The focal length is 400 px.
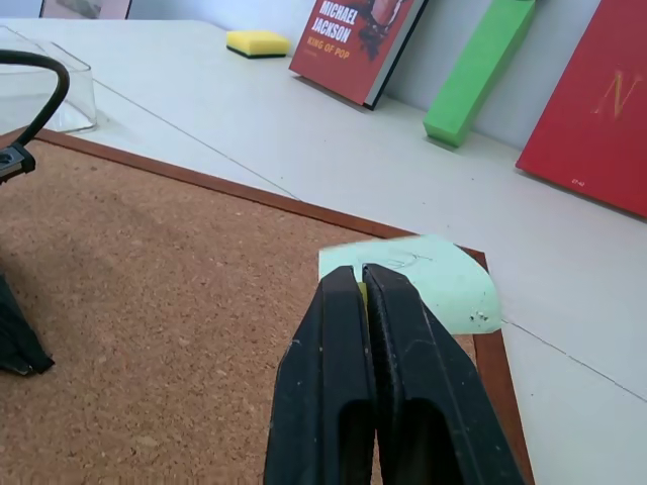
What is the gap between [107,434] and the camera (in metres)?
0.152

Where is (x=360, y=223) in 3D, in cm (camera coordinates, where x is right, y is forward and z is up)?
(3.3, 30.9, 1.4)

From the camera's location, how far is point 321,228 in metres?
0.296

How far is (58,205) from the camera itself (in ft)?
0.842

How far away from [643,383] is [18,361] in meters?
0.339

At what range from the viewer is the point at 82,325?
0.188 meters

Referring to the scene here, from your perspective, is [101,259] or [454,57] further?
[454,57]

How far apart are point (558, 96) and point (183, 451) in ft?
1.739

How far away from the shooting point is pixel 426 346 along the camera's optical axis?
65 mm

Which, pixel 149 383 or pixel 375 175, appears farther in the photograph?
pixel 375 175

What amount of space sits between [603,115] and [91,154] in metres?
0.535

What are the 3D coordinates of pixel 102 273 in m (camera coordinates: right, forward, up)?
(-0.118, 0.217, -0.017)

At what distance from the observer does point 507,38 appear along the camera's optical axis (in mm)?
469

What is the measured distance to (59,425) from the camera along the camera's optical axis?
151 mm

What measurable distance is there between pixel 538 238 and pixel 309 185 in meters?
0.221

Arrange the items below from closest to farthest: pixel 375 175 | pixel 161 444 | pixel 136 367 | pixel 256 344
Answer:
pixel 161 444 → pixel 136 367 → pixel 256 344 → pixel 375 175

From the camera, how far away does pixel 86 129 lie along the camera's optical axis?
369 mm

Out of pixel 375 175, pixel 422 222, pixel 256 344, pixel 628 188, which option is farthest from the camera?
pixel 628 188

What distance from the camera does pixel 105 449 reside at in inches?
5.82

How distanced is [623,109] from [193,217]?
482 mm

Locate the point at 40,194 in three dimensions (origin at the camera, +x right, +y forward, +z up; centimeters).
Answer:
(-18.4, 26.2, 3.2)

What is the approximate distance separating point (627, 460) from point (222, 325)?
0.216 metres

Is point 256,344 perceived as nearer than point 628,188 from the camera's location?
Yes
